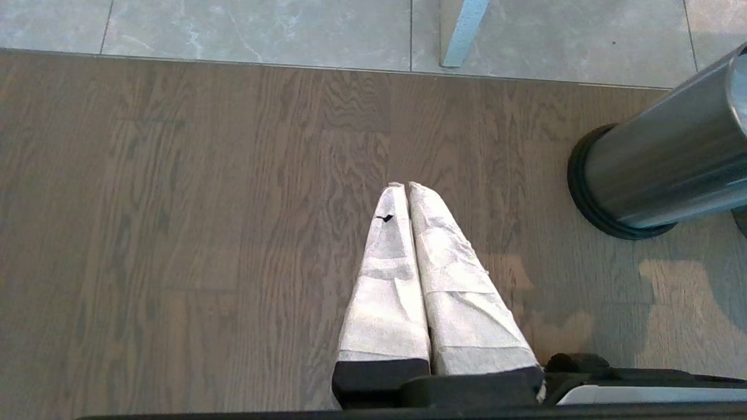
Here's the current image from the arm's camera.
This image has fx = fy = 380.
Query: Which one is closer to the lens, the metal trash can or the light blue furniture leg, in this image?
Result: the metal trash can
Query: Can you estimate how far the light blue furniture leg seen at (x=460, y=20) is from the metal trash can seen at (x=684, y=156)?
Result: about 39.7 cm
